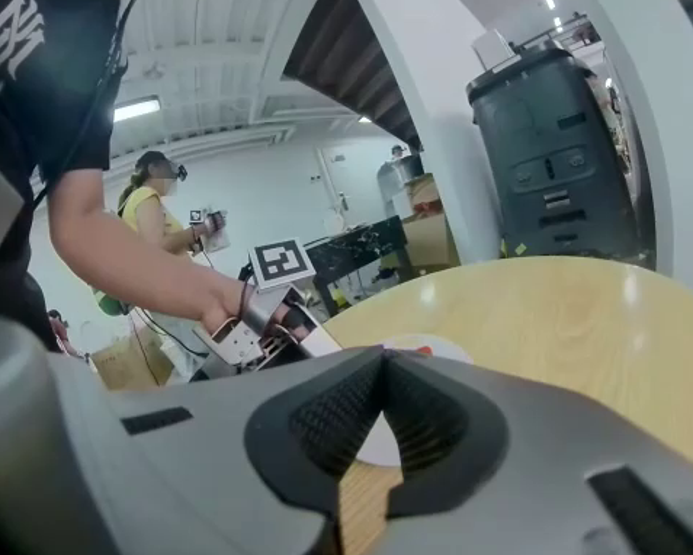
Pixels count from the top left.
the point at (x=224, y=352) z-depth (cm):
21
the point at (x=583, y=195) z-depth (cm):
44
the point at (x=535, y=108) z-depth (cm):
43
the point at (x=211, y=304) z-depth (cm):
22
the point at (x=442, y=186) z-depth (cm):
79
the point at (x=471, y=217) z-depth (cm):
81
